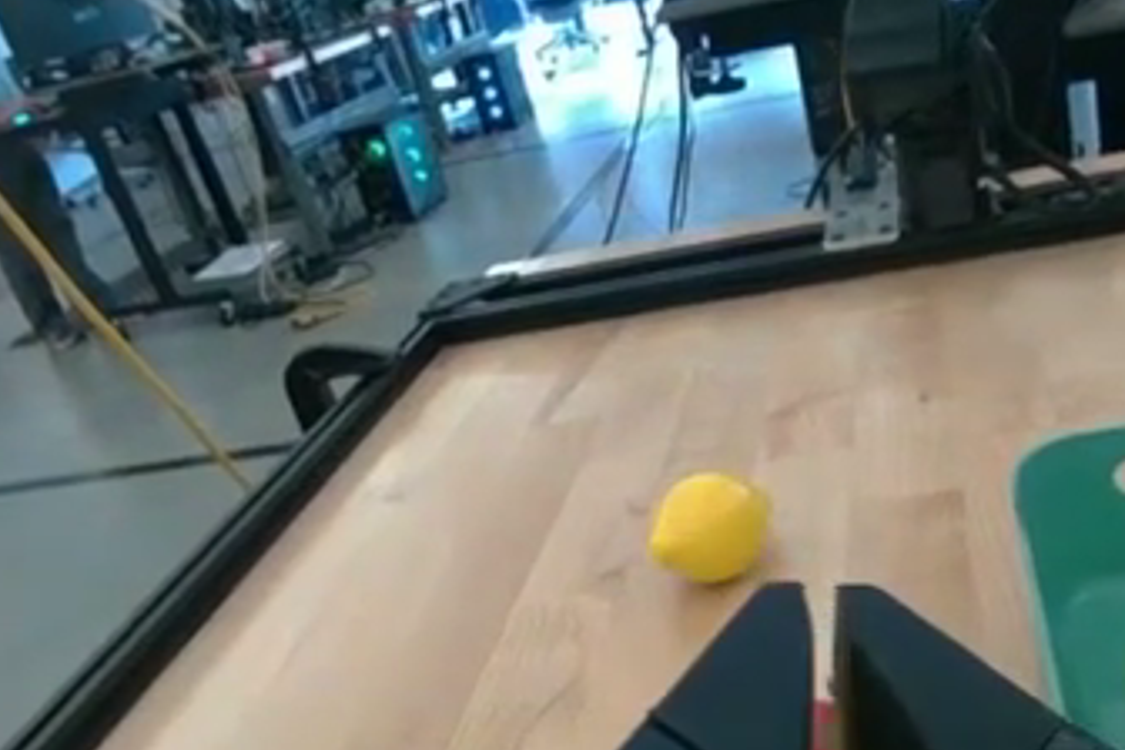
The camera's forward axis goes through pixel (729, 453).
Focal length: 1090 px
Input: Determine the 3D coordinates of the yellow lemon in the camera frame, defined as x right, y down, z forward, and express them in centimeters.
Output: (-0.5, 2.2, 41.2)
